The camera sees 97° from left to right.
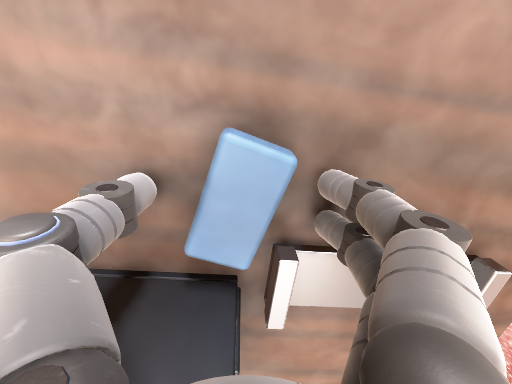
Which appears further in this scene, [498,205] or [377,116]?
[498,205]

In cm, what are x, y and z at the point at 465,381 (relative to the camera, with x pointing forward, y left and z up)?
(3.6, -3.3, -3.0)

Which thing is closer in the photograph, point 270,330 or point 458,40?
point 458,40

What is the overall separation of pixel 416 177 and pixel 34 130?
0.833 ft

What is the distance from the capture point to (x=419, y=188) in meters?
0.168

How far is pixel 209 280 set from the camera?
0.602 ft

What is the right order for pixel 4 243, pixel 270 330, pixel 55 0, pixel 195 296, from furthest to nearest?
pixel 270 330 > pixel 195 296 > pixel 55 0 > pixel 4 243

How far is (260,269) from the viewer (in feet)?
0.628

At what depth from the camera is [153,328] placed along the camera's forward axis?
0.142 m

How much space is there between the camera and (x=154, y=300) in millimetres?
160

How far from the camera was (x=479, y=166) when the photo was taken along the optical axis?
0.535 feet

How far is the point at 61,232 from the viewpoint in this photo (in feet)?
0.258

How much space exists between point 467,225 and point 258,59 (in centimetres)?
20.7

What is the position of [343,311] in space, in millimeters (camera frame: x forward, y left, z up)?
(218, -84, -115)

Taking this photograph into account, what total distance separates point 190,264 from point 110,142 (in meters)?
0.107

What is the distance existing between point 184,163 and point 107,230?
64mm

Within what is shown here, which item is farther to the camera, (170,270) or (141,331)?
(170,270)

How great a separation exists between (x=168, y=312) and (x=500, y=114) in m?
0.257

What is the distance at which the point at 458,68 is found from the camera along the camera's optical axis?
0.446ft

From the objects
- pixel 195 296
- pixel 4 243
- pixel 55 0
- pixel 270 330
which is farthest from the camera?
pixel 270 330

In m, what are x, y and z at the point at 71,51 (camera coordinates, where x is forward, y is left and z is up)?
(0.122, 0.100, 0.076)

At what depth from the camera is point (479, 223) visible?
0.184 m

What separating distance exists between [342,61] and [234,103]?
6.7 cm
